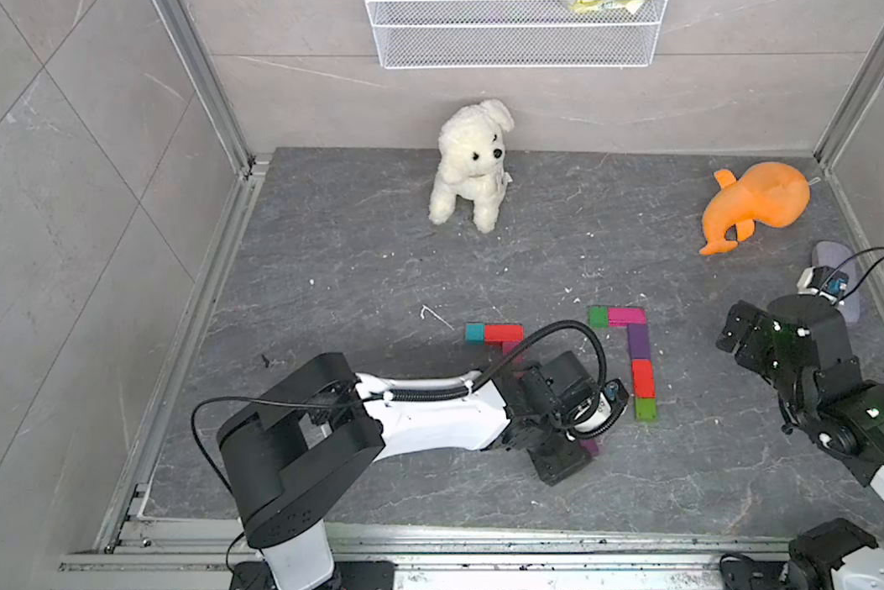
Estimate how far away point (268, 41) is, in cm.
106.7
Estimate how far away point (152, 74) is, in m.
0.974
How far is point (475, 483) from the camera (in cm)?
83.8
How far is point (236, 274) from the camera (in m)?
1.066
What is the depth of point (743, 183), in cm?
110.6
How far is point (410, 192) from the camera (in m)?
1.181
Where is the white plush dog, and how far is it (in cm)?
(472, 154), 98.5 cm
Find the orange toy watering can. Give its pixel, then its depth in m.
(775, 194), 1.074 m
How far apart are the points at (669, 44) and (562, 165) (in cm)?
30.8
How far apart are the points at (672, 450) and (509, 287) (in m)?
0.359
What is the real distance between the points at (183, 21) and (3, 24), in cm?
33.9
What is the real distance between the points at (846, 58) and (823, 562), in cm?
83.8
